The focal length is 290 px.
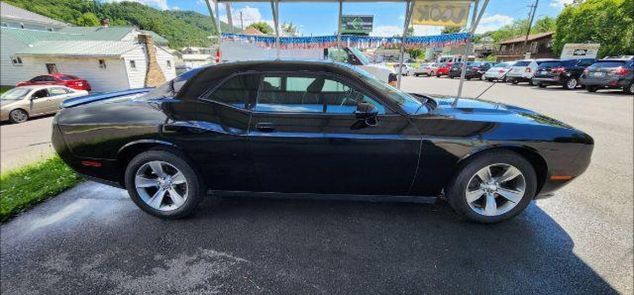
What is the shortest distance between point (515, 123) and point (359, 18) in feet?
40.9

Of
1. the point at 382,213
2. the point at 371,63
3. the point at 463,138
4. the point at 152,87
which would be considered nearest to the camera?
the point at 463,138

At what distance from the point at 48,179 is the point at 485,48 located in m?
82.7

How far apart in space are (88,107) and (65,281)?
1638 mm

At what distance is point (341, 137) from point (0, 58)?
35.3 meters

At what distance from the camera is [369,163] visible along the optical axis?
2.58 meters

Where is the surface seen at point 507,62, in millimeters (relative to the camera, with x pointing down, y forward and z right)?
(-6823, 23562, 15275)

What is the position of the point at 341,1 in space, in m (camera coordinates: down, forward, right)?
(-2.54, 5.12, 0.43)

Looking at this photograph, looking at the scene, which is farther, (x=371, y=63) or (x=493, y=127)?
(x=371, y=63)

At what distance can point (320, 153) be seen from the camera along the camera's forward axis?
2.58m

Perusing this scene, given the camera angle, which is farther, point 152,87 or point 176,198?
point 152,87

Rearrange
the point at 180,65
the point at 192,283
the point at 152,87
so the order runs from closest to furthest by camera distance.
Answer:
the point at 192,283 → the point at 152,87 → the point at 180,65

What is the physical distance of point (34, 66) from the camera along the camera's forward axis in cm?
2345

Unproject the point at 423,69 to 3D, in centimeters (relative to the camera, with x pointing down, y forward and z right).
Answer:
(-852, 3203, 1158)

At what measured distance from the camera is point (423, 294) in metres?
2.02

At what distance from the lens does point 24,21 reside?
36281mm

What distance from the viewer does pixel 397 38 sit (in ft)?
30.7

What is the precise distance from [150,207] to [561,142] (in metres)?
3.84

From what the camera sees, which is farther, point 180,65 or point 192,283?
point 180,65

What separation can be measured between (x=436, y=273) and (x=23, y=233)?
147 inches

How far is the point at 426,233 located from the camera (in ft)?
8.79

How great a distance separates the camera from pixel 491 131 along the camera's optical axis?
8.24 feet

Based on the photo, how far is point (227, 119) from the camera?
265 cm
